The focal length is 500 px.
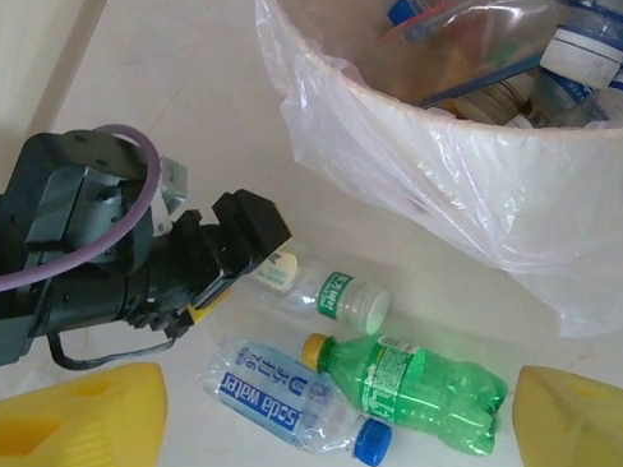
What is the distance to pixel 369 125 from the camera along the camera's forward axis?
0.173 meters

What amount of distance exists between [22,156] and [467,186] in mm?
229

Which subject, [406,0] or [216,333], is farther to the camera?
[216,333]

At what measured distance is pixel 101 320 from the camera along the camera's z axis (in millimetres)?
320

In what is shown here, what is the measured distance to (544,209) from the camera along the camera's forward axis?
0.532 ft

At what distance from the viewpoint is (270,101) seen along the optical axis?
567 millimetres

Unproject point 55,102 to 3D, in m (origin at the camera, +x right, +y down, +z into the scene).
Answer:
(-0.378, -0.194, 0.744)

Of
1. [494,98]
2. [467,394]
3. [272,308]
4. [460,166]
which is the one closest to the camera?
[460,166]

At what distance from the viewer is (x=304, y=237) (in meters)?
0.498

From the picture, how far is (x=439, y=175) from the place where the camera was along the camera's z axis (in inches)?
6.59

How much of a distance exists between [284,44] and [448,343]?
303 millimetres

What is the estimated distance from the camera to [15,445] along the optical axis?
0.076 metres

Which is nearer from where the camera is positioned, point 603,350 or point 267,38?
point 267,38

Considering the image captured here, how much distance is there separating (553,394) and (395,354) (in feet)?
1.002

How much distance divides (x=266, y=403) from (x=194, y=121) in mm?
352

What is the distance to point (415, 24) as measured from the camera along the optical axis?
28.4 centimetres

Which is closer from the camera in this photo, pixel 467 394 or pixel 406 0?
pixel 406 0

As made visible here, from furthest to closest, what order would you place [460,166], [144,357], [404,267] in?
[144,357]
[404,267]
[460,166]

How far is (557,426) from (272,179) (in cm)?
47.1

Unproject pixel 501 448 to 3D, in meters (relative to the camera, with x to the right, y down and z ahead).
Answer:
(0.143, 0.162, 0.378)

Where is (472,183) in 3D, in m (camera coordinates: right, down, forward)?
(0.053, -0.017, 0.162)

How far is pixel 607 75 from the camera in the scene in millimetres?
208

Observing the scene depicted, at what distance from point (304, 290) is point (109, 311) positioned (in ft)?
0.564
